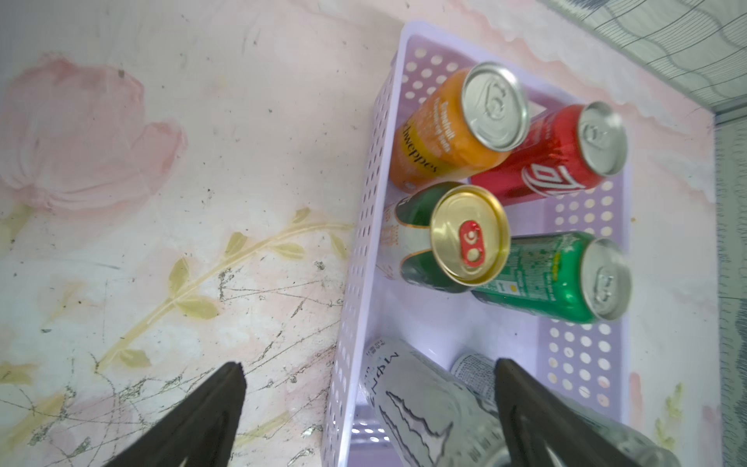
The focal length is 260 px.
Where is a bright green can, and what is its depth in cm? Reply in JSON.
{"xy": [564, 278], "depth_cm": 18.3}
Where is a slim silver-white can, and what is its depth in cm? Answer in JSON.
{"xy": [442, 423], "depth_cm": 12.7}
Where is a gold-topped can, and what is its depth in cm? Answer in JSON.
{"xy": [444, 242], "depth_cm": 14.6}
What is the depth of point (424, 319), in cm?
26.3
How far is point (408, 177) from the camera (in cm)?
23.0
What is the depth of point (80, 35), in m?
0.196
